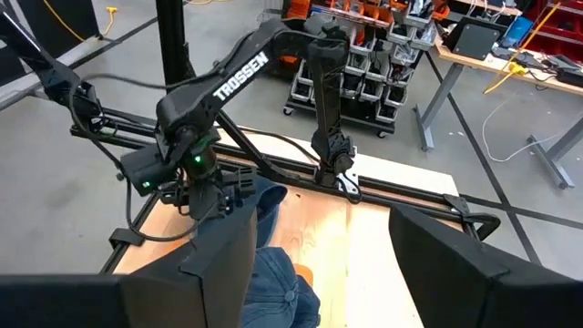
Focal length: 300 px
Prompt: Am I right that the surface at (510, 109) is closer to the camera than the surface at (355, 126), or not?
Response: No.

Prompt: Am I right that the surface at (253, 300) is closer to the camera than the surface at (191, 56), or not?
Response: Yes.

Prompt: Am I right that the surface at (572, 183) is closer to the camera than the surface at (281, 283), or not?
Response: No.

